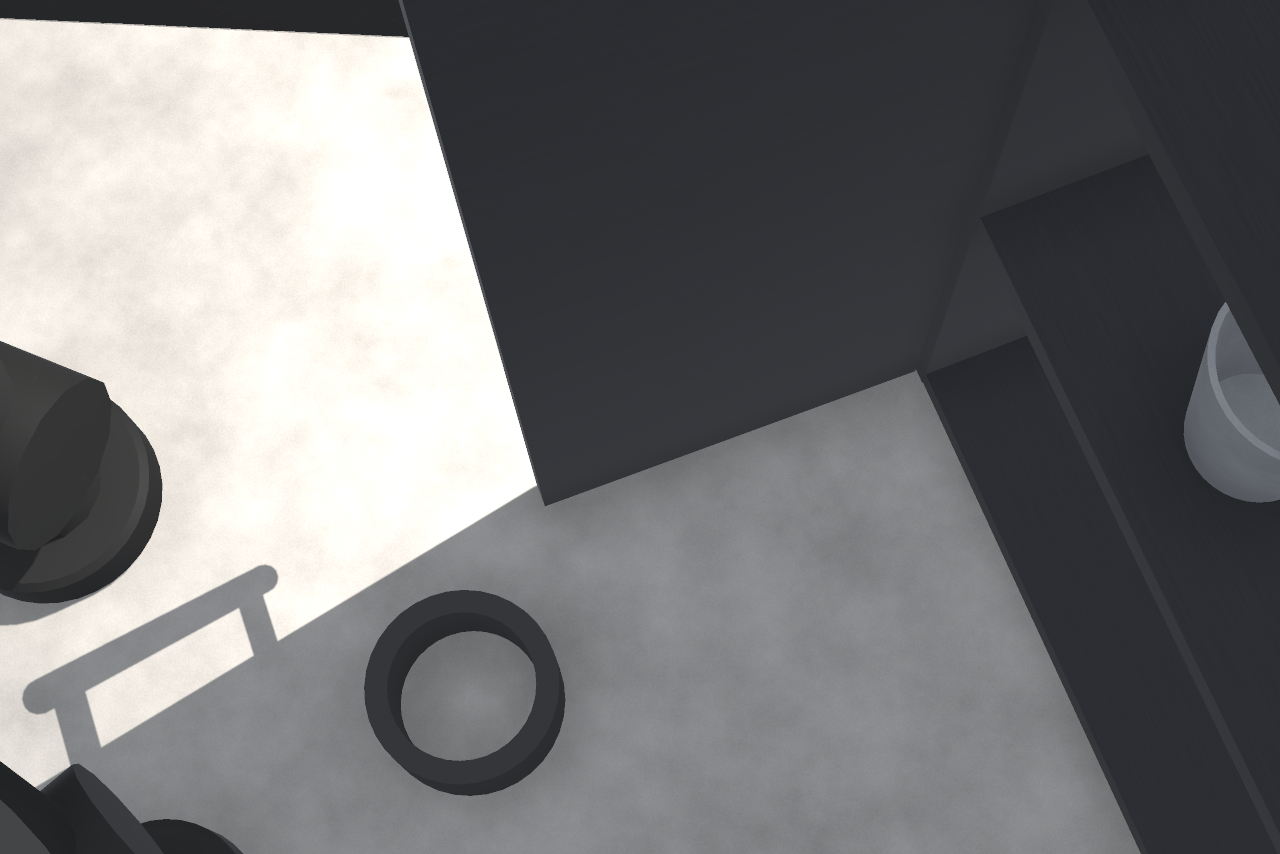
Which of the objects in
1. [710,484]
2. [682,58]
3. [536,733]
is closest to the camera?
[682,58]

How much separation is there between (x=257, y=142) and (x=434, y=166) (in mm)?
106

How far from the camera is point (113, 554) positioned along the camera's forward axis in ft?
3.350

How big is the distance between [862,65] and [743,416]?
1.205 feet

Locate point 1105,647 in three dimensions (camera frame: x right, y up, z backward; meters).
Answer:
(0.244, -0.116, -1.010)

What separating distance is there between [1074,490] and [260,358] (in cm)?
45.6

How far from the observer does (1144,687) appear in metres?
1.003

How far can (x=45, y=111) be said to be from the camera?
1.137m

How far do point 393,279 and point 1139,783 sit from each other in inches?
19.33

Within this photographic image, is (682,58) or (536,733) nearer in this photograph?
(682,58)

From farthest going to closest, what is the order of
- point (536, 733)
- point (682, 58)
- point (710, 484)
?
point (710, 484), point (536, 733), point (682, 58)

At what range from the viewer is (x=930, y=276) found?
929 millimetres

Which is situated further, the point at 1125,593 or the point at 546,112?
the point at 1125,593

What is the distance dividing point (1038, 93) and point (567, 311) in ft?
0.685

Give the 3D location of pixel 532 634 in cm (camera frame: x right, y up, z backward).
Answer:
(-5.5, -10.6, -98.5)

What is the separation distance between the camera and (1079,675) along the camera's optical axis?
39.59 inches

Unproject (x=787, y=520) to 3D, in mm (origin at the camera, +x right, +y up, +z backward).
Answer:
(80, -51, -1049)

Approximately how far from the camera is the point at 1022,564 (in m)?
1.024

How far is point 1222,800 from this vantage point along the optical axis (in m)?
0.984

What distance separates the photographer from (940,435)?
106.2cm

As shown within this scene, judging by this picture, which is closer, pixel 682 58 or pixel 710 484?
pixel 682 58

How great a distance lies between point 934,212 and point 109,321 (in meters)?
0.498

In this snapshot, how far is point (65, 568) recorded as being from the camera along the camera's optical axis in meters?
1.016
